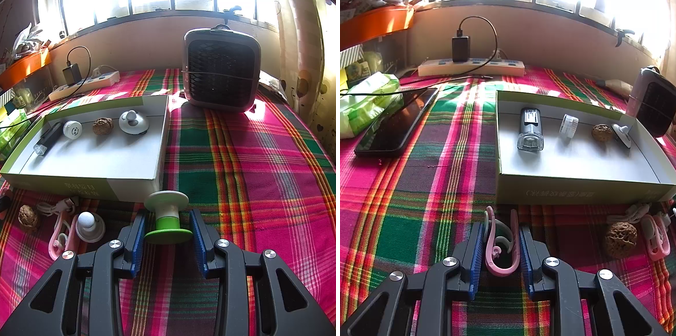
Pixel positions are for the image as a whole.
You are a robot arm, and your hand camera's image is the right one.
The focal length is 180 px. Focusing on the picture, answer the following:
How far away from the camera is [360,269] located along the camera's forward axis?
0.271 ft

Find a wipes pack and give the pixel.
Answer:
(359,105)

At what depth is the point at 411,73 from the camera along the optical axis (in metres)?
0.37

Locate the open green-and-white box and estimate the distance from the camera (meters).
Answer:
(587, 193), 0.133 meters

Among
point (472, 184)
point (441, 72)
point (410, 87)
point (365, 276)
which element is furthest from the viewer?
point (441, 72)

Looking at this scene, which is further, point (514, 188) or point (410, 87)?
point (410, 87)

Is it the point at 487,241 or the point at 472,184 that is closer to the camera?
the point at 487,241

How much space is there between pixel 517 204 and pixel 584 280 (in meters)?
0.09

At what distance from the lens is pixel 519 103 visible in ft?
0.74

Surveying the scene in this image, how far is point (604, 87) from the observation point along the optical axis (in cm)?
45.4

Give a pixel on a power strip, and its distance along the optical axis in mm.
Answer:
(471, 64), 348 mm

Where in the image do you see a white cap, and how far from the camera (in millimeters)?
[569, 125], 200 millimeters

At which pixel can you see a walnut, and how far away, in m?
(602, 132), 0.208 m

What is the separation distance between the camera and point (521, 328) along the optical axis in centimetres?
7.8

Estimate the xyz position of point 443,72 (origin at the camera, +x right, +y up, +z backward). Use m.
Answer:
(-0.148, 0.228, -0.354)

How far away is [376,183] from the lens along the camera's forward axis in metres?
0.14

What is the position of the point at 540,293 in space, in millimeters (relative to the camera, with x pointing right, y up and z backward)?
(14, -52, -60)

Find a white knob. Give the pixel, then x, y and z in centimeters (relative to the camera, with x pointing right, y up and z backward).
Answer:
(624, 130), at (17.1, 5.8, -21.7)

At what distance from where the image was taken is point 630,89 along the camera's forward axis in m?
0.40

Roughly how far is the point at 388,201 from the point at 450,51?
51.6 cm

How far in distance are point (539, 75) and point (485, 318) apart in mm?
474

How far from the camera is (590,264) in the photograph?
11.2cm

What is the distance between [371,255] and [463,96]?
25.7 cm
